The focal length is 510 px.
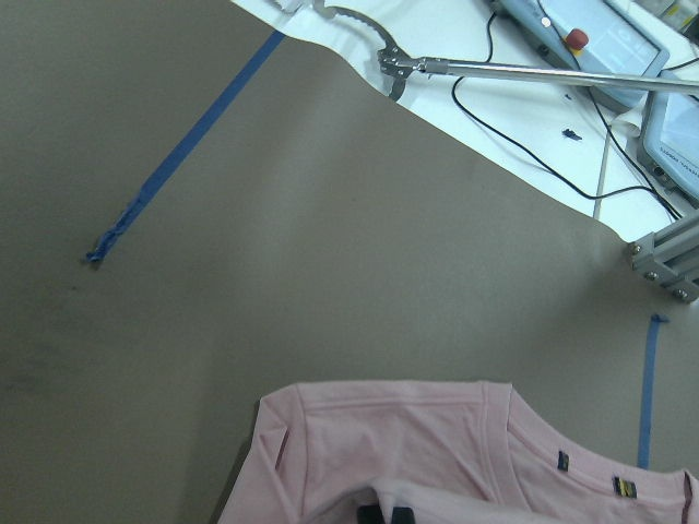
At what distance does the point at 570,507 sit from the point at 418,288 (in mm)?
166

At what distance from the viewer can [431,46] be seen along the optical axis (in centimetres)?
67.2

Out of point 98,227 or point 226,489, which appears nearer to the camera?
point 226,489

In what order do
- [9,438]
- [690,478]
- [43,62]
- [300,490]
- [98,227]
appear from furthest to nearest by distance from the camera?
1. [690,478]
2. [43,62]
3. [98,227]
4. [300,490]
5. [9,438]

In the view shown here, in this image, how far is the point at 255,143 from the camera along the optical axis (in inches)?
14.03

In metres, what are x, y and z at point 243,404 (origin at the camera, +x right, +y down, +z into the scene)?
(-0.057, 0.075, 0.273)

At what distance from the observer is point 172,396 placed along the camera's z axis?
26.2 centimetres

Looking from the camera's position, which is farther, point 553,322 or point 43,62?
point 553,322

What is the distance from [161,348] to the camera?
0.271 meters

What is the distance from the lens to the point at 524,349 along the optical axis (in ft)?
1.185

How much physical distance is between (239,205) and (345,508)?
7.48 inches

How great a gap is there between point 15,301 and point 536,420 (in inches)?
12.31

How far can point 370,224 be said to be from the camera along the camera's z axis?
362 mm

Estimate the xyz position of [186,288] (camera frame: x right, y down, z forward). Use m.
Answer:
(-0.094, 0.014, 0.291)

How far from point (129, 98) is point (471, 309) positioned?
27.2 centimetres

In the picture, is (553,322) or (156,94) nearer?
(156,94)

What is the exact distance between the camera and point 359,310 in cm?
32.6

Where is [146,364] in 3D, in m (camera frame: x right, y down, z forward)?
(-0.106, 0.052, 0.265)

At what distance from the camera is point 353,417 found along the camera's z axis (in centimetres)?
29.0

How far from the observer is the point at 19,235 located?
0.886ft

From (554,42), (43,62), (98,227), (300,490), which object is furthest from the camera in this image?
(554,42)

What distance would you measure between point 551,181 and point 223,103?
1.433 ft

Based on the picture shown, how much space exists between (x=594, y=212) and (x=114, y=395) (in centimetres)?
58.8
